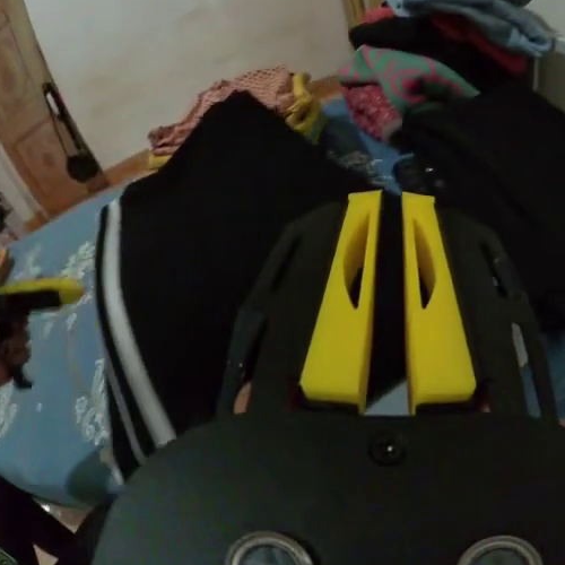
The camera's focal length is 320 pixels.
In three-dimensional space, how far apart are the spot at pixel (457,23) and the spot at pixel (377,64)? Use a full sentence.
The estimated distance from the spot at pixel (377,64) to the spot at pixel (457,23) is 10.8 inches.
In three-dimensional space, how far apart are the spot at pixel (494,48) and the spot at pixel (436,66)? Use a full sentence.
The estimated distance from the spot at pixel (436,66) to the spot at pixel (494,48) is 7.9 inches.
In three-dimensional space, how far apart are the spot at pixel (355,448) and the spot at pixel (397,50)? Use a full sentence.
The estimated distance from the spot at pixel (397,50) to the spot at pixel (355,448) is 39.5 inches.
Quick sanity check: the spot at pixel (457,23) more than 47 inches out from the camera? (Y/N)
N.
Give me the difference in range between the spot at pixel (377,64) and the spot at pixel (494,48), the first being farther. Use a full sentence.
The extra depth of the spot at pixel (377,64) over the spot at pixel (494,48) is 7.7 inches.
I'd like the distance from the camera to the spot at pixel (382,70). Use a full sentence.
The camera is separated from the spot at pixel (382,70) by 29.5 inches.
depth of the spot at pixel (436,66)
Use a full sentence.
The distance between the lens and the spot at pixel (436,66) is 24.7 inches.
